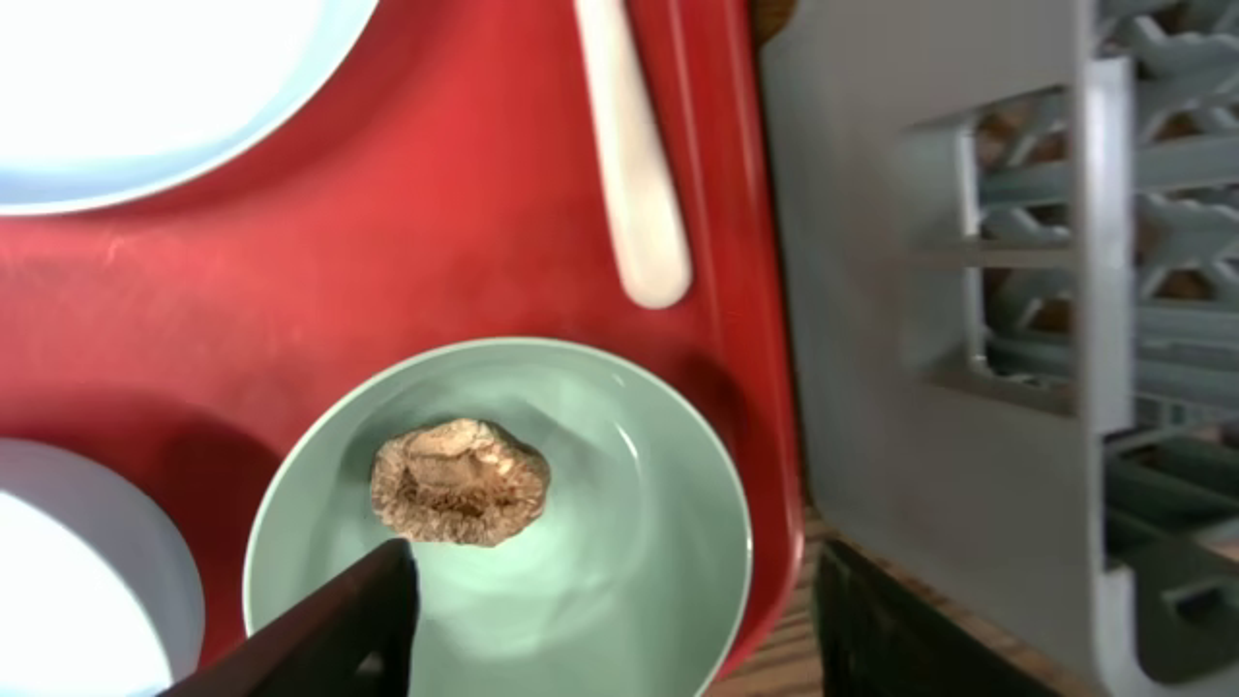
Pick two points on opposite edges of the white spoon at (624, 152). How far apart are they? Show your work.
True span ≈ 1.8 cm
Edge pixels: (598, 158), (661, 146)
Span in pixels = √((661 - 598)² + (158 - 146)²) = 64 px
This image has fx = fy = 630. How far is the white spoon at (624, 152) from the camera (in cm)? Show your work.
Distance from the camera = focal length × true span / span in pixels = 630 × 1.8 / 64 = 17.7 cm
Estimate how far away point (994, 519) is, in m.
0.145
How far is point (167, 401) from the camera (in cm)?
16.8
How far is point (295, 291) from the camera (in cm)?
17.1
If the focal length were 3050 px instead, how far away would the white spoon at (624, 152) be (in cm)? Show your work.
Distance from the camera = focal length × true span / span in pixels = 3050 × 1.8 / 64 = 85.8 cm
